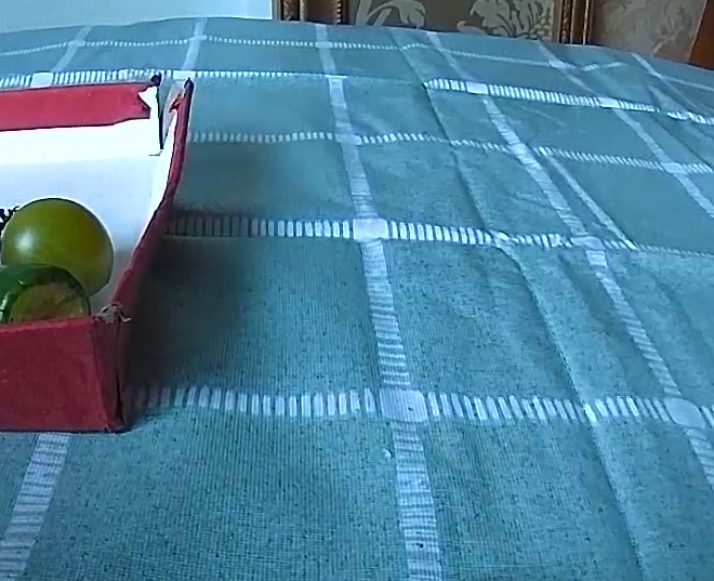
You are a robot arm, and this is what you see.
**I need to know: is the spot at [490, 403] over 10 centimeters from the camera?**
yes

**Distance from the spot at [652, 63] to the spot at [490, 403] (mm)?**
523 millimeters

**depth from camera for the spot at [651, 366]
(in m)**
0.251 meters

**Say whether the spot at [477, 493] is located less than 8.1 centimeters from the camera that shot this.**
no

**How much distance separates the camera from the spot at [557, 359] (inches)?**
9.7 inches

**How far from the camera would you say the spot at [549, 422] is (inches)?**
8.6 inches

